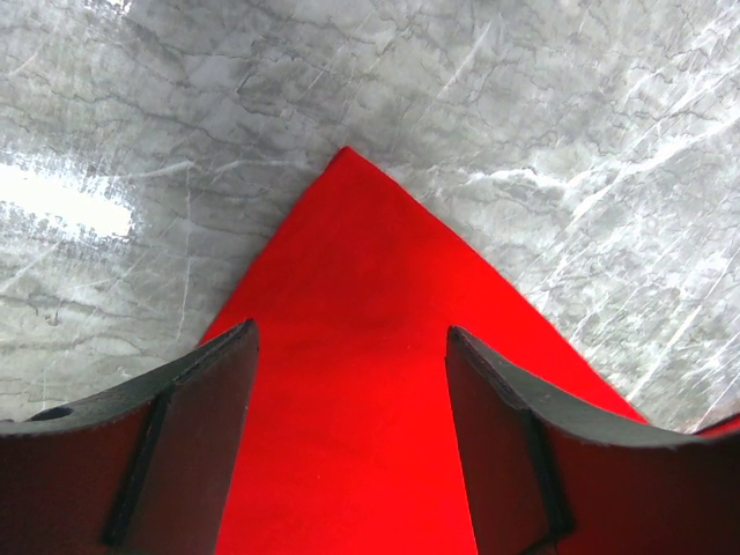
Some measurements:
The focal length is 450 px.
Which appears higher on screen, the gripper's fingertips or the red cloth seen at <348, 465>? The gripper's fingertips.
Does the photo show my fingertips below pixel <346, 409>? No.
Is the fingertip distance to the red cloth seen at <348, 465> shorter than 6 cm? No.
